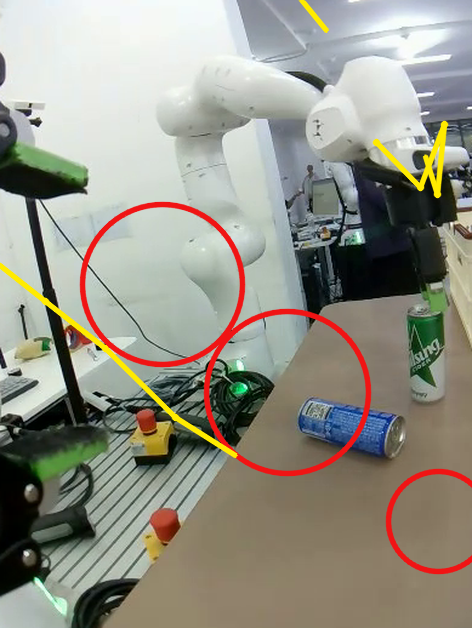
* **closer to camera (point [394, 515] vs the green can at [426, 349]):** point [394, 515]
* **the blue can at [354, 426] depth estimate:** 19.6 inches
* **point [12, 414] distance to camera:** 35.7 inches
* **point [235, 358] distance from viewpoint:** 40.0 inches
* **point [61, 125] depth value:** 82.5 inches
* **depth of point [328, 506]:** 17.0 inches
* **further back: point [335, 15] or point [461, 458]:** point [335, 15]
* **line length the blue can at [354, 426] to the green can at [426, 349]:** 5.9 inches
